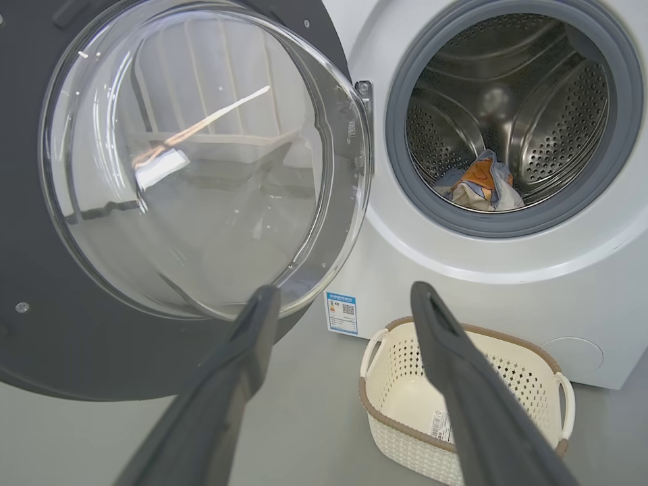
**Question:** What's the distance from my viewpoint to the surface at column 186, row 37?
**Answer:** Estimated at 22.5 cm.

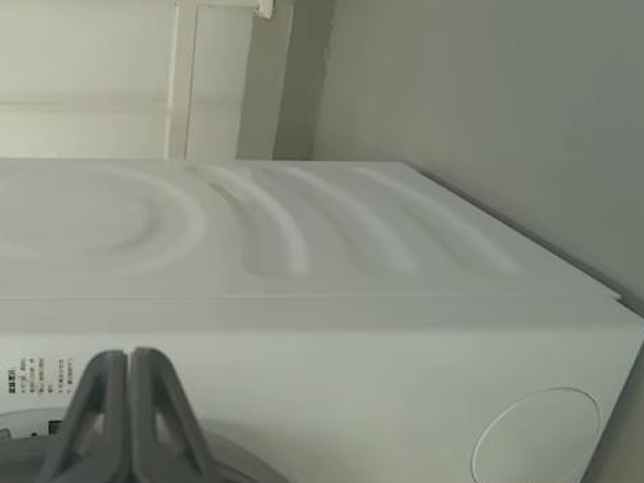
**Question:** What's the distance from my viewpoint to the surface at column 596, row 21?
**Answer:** Estimated at 61.6 cm.

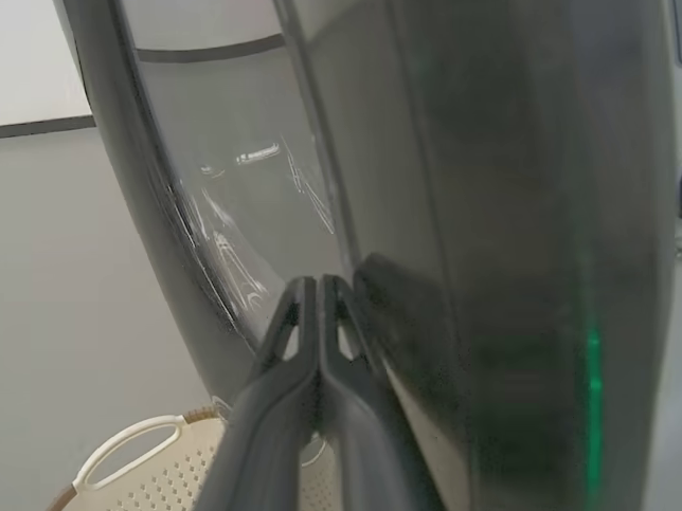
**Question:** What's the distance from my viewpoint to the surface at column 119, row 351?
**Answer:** Estimated at 71.5 cm.

